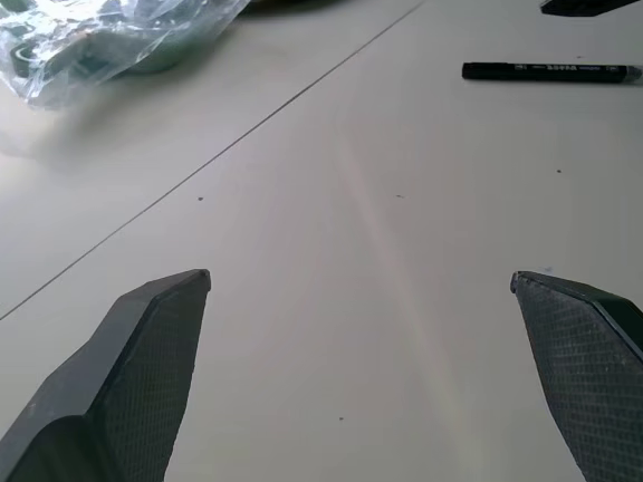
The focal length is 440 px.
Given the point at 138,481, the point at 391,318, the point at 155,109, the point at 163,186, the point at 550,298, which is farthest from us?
the point at 155,109

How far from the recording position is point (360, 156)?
244mm

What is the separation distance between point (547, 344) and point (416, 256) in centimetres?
10.3

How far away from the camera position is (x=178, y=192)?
0.229 metres

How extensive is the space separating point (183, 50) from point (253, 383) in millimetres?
276

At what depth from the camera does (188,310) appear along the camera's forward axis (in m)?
0.088

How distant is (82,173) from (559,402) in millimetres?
253

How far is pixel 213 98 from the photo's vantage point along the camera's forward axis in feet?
0.975

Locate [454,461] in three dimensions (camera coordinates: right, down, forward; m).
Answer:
(0.040, 0.066, 0.129)

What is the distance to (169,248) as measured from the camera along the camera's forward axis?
0.201 meters

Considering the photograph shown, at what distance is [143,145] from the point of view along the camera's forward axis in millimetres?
263

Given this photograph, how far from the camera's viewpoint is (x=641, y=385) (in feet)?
0.207

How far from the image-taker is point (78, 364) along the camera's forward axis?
0.204ft

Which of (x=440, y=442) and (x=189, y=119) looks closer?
(x=440, y=442)

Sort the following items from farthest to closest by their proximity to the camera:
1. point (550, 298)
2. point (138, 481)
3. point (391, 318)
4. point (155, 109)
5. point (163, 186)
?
point (155, 109), point (163, 186), point (391, 318), point (550, 298), point (138, 481)

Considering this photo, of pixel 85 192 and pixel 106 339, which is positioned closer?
pixel 106 339

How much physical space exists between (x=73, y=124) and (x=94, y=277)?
143mm

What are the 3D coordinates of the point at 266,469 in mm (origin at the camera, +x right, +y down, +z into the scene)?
(-16, 68, 129)

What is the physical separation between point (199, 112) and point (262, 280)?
154 mm

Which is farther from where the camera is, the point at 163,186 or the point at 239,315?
the point at 163,186

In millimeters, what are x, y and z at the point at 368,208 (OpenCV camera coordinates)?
(23, -16, 214)

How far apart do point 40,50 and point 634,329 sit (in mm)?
318

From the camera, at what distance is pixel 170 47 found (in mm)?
315
